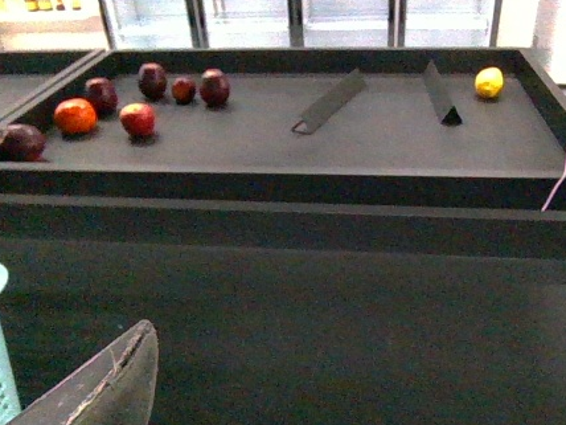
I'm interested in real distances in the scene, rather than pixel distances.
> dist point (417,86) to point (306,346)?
970 mm.
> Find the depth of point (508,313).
655 mm.
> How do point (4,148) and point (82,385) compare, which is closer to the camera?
Point (82,385).
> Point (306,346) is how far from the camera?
642 mm.
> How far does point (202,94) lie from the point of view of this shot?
1335 mm.
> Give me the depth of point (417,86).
1401 mm.
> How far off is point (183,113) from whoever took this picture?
1320 mm.
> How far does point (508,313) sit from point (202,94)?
936 mm.
